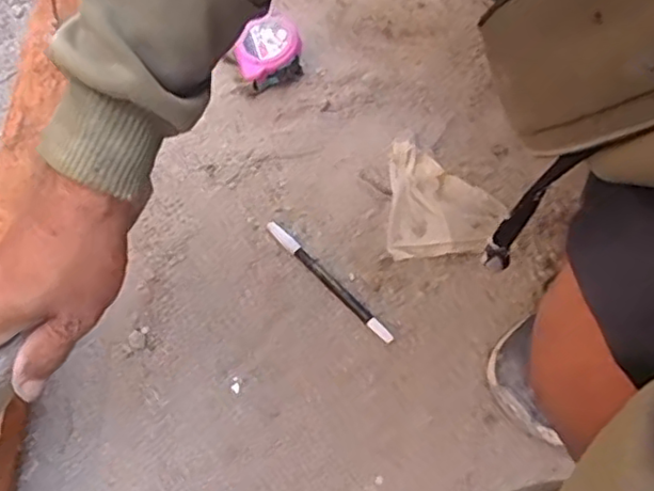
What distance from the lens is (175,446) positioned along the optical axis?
48.9 cm

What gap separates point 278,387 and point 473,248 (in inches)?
8.20

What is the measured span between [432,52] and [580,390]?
56.3 cm

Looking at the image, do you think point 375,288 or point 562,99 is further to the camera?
point 375,288

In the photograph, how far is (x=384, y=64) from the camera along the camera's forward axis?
0.698 meters

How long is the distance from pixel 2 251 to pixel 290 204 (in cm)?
29.3

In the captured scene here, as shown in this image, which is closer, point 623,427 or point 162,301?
point 623,427

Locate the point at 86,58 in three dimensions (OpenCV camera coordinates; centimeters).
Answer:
(-12.5, -9.7, 33.4)

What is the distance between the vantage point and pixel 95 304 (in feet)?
1.212

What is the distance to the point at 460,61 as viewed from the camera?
0.712 meters

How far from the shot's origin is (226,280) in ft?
1.851

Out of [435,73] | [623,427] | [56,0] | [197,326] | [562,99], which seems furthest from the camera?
[435,73]

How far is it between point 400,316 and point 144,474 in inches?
9.54

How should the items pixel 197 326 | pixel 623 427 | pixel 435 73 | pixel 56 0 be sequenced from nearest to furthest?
pixel 623 427 < pixel 197 326 < pixel 56 0 < pixel 435 73

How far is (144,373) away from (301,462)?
0.142 m

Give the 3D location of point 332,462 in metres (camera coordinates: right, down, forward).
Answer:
(0.003, 0.163, 0.497)

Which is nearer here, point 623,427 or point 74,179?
point 623,427

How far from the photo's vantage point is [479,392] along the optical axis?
54.8cm

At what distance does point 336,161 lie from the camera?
63.4 centimetres

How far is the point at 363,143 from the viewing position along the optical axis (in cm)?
64.8

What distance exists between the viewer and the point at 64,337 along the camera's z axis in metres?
0.368

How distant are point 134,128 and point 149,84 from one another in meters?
0.027

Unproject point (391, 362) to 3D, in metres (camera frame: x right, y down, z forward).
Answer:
(0.050, 0.095, 0.543)
